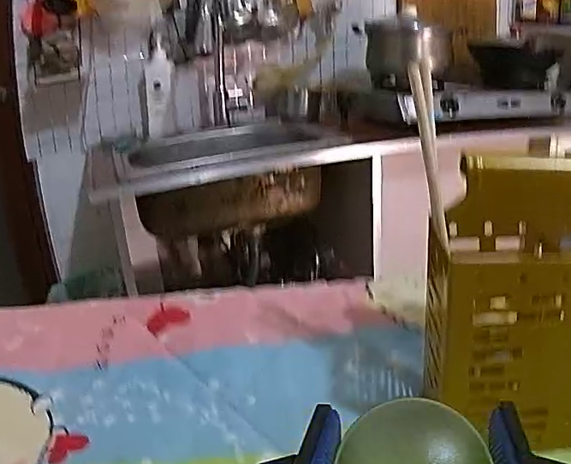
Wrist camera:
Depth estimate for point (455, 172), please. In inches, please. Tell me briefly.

The range from the camera to point (455, 172) is 51.7 inches.

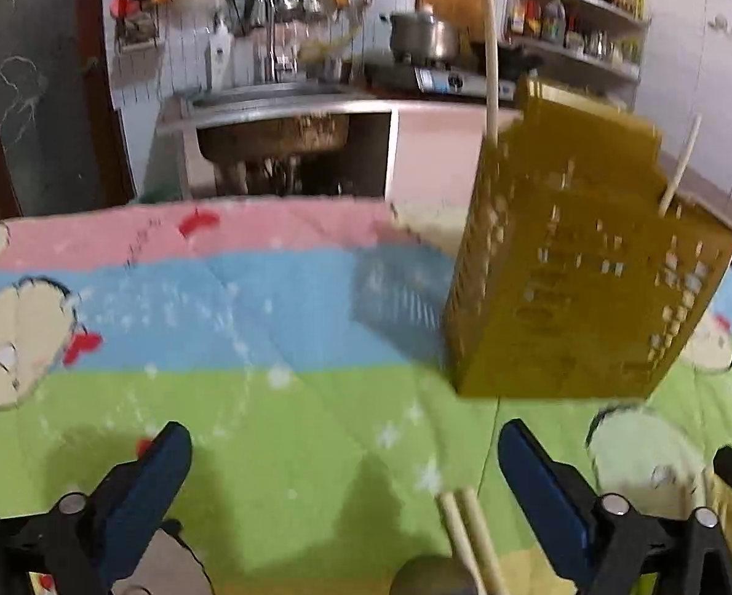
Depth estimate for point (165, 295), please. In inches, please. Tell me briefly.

The range from the camera to point (165, 295) is 9.6 inches.

